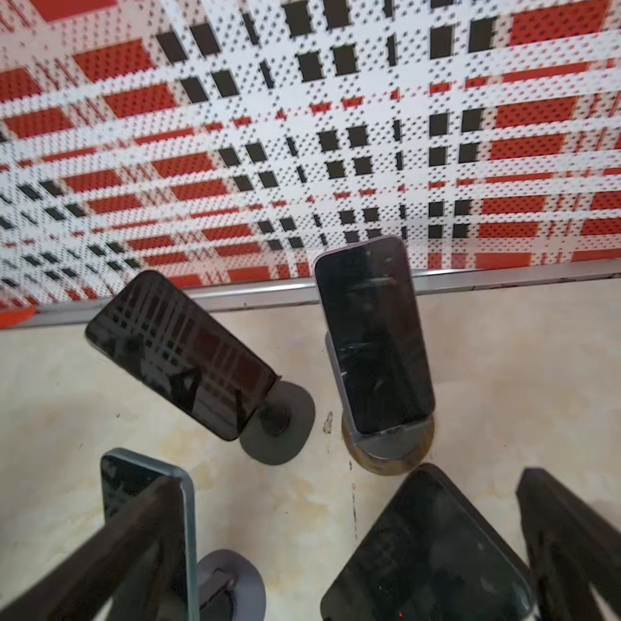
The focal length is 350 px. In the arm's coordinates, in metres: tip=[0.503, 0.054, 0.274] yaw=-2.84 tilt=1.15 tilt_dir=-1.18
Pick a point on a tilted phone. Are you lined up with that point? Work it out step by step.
Tilted phone: at (429, 549)
Going straight down, the gripper lands at: (389, 552)
Error right in the picture ≈ 0.022 m
Error up in the picture ≈ -0.001 m
Picture right, in the arm's axes = (cos(yaw), sin(yaw)) = (cos(-2.84), sin(-2.84)) = (-0.955, -0.297)
Picture up, in the arm's axes = (-sin(yaw), cos(yaw)) = (0.297, -0.955)
Move = error right × picture right + error up × picture up = 0.022 × (-0.955, -0.297) + (-0.001) × (0.297, -0.955) = (-0.021, -0.006) m
Goal = tip + move = (0.503, 0.054) + (-0.021, -0.006) = (0.482, 0.048) m
Length of the move = √((-0.021)² + (-0.006)²) = 0.022 m
Lined up (within 0.02 m)? 0.022 ≥ 0.02, so no
